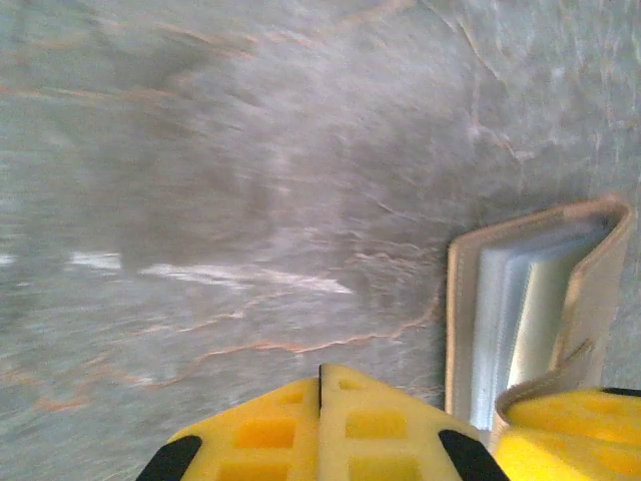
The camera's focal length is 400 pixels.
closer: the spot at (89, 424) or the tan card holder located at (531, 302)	spot at (89, 424)
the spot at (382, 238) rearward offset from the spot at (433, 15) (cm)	2.3
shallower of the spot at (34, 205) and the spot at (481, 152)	spot at (34, 205)
